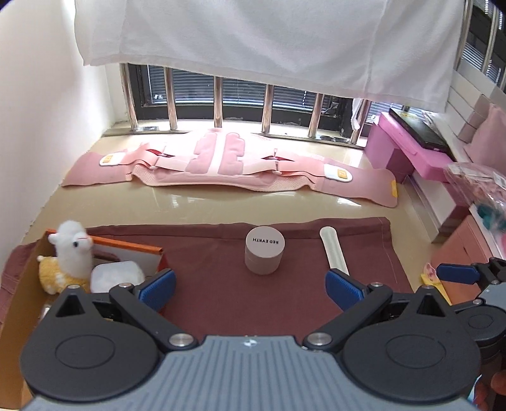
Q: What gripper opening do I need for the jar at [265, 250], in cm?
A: It's about 5.3 centimeters across.
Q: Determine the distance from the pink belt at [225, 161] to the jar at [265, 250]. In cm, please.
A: Around 27.9 centimeters.
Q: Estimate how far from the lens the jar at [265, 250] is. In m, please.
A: Around 0.319 meters.
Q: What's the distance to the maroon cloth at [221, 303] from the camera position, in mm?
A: The depth is 306 millimeters.
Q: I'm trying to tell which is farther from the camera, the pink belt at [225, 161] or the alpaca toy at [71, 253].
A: My answer is the pink belt.
